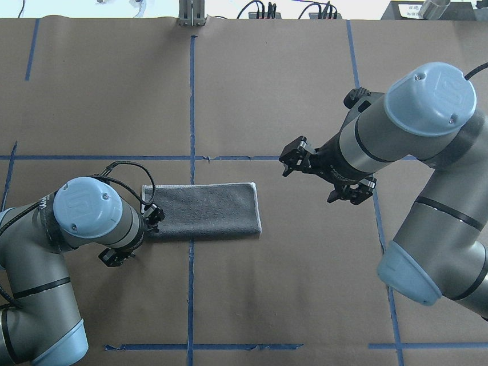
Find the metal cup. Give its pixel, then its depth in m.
(431, 10), 1.078 m
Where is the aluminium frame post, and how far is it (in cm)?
(191, 12), 99.2 cm
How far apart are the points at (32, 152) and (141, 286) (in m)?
0.393
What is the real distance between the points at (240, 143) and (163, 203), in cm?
22.9
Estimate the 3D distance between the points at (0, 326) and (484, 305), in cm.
57.5
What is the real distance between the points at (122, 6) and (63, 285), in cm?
96.6
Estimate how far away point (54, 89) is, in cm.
95.6
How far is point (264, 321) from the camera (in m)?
0.772
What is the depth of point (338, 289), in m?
0.795
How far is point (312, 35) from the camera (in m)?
1.021
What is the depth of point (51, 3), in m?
1.195
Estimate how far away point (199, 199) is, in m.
0.851
